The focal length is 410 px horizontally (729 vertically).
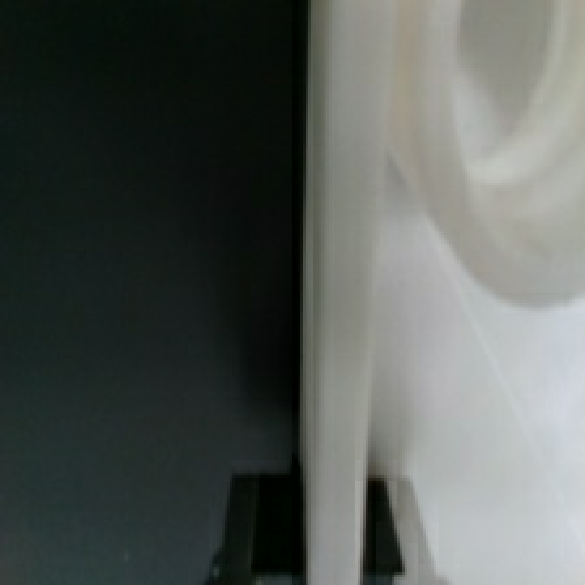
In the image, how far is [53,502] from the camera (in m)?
0.110

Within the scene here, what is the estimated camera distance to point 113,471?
4.26 inches

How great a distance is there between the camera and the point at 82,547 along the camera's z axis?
113 millimetres

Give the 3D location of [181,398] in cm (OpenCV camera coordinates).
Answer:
(-2.9, 1.6, 10.4)

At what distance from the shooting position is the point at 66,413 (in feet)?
0.343

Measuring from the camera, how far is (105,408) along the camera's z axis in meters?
0.105

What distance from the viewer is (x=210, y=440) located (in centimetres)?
10.7

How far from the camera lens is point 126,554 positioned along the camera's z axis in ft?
0.374

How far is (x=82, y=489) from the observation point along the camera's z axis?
0.359 ft

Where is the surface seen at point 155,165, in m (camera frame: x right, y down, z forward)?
(-0.031, -0.015, 0.092)

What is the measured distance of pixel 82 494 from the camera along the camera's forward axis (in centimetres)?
11.0

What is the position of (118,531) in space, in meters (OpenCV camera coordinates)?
(-0.048, 0.037, 0.112)

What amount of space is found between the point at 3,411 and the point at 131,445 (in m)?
0.032
